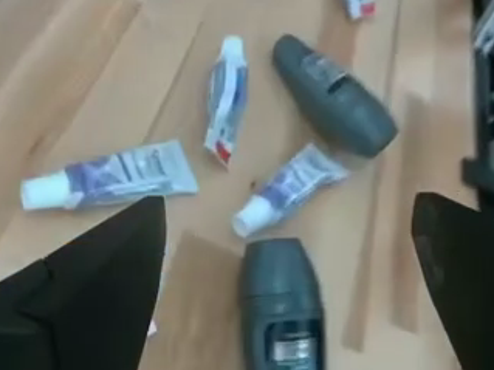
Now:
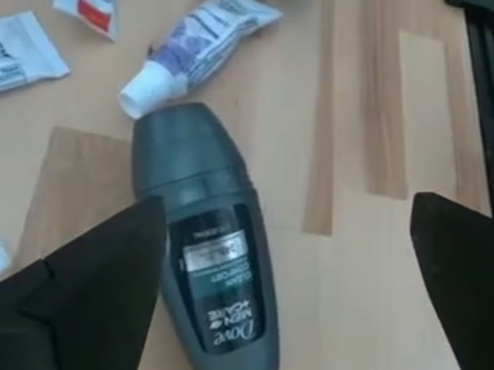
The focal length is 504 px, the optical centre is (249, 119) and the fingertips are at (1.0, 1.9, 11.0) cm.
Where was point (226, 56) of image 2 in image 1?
[307, 199]
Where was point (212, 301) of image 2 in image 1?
out of view
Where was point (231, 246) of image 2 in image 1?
[305, 348]
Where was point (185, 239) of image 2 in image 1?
[276, 336]
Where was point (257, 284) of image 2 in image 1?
out of view
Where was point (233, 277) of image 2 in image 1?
out of view
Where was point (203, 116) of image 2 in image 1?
[297, 249]
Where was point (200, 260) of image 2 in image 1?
[284, 354]
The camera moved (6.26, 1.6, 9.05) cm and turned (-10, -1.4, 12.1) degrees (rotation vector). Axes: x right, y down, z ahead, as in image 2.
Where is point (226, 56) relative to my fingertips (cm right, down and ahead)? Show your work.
In image 1: (307, 199)
Lens distortion: small
With the camera's turn undone = (307, 199) rotated by (10, 1.4, -12.1) degrees = (325, 96)
Disparity in x = 325 − 226 = 99 px
Pixels from centre = 325 − 249 = 76 px
Depth = (focal length × move right − pixels from centre × move ahead) / disparity = (504 × 6.26 − 76 × 9.05) / 99 = (3155.04 − 687.8) / 99 = 2467.24 / 99 = 24.9 cm
Right of the camera = (x − centre x) × depth / focal length = (226 − 249) × 24.9 / 504 = -1.1 cm
Down from the camera = (y − centre y) × depth / focal length = (56 − 119) × 24.9 / 504 = -3.1 cm
From the fingertips = (right, down, depth) − fingertips = (-1.1, -3.1, 24.9) − (1.0, 1.9, 11.0) = (-2.1, -5.0, 13.9) cm
Would the fingertips close on that exact spot? no
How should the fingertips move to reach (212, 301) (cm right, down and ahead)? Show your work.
In image 1: out of view, so can't triangulate
Estimated depth ≈ 17.8 cm
Right of the camera = (x − centre x) × depth / focal length = (212 − 249) × 17.8 / 504 = -1.3 cm
Down from the camera = (y − centre y) × depth / focal length = (301 − 119) × 17.8 / 504 = 6.4 cm
From the fingertips = (right, down, depth) − fingertips = (-1.3, 6.4, 17.8) − (1.0, 1.9, 11.0) = (-2.3, 4.5, 6.8) cm
Would the fingertips close on that exact spot? no
